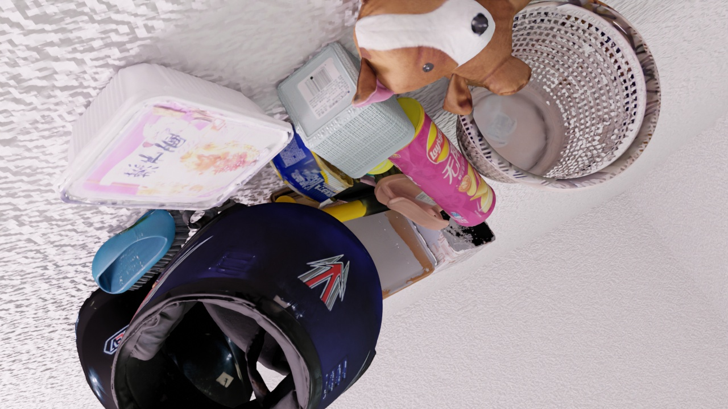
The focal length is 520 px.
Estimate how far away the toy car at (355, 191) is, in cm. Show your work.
Opposite edges: (331, 200), (375, 181)
Actual size across the view ≈ 7.3 cm
Size in the image = √((375 - 331)² + (200 - 181)²) = 48 px
Depth = focal length × actual size / size in the image = 520 × 7.3 / 48 = 79.1 cm
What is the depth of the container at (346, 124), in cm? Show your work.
Opposite edges: (303, 64), (382, 162)
Actual size across the view ≈ 12.7 cm
Size in the image = √((382 - 303)² + (162 - 64)²) = 126 px
Depth = focal length × actual size / size in the image = 520 × 12.7 / 126 = 52.4 cm
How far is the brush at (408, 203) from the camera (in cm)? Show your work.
Opposite edges: (376, 175), (442, 229)
Actual size across the view ≈ 11.8 cm
Size in the image = √((442 - 376)² + (229 - 175)²) = 85 px
Depth = focal length × actual size / size in the image = 520 × 11.8 / 85 = 72.2 cm
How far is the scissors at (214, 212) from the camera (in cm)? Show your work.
Opposite edges: (184, 222), (247, 205)
Actual size across the view ≈ 8.0 cm
Size in the image = √((247 - 184)² + (222 - 205)²) = 65 px
Depth = focal length × actual size / size in the image = 520 × 8.0 / 65 = 64.0 cm
